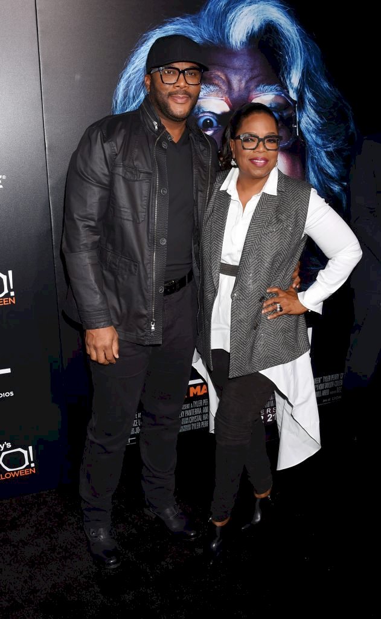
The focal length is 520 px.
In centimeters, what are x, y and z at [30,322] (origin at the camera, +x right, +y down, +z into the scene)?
(-75, 6, 243)

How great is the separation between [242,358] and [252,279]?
0.30 m

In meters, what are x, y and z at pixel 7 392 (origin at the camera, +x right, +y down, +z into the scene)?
(-0.87, 0.39, 2.46)

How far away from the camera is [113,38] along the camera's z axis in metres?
2.27

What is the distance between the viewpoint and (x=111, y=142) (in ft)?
6.08

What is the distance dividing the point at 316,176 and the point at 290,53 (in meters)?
0.64

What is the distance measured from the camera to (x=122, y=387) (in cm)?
205

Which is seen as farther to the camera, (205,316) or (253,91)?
(253,91)

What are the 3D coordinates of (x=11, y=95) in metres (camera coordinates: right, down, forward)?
(-0.74, -0.89, 2.16)

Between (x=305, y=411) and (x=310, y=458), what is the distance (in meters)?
0.87

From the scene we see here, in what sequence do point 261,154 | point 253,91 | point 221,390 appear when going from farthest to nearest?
point 253,91 > point 221,390 > point 261,154

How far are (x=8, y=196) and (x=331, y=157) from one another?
172cm

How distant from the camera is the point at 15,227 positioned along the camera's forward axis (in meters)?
2.30

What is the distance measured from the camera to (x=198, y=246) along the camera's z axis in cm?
211

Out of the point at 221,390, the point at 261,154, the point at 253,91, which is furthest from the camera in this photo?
the point at 253,91

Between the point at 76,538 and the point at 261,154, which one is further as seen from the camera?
the point at 76,538

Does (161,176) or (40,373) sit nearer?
(161,176)

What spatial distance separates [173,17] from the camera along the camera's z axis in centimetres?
236

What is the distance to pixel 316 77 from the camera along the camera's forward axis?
274 cm

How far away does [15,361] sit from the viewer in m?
2.44

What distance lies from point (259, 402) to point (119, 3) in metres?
1.80

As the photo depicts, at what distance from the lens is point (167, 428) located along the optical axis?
7.58 feet

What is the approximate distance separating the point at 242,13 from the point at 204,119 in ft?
1.74
